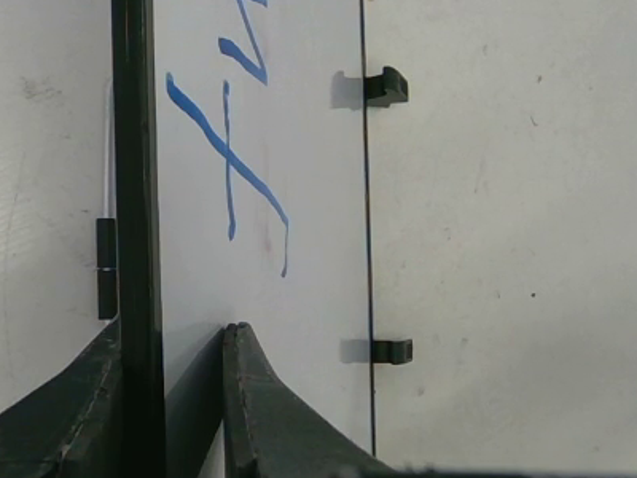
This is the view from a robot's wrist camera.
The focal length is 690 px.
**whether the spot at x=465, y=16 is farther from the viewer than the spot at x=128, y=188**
yes

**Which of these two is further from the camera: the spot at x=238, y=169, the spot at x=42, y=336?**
the spot at x=42, y=336

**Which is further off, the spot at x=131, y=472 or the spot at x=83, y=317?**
the spot at x=83, y=317

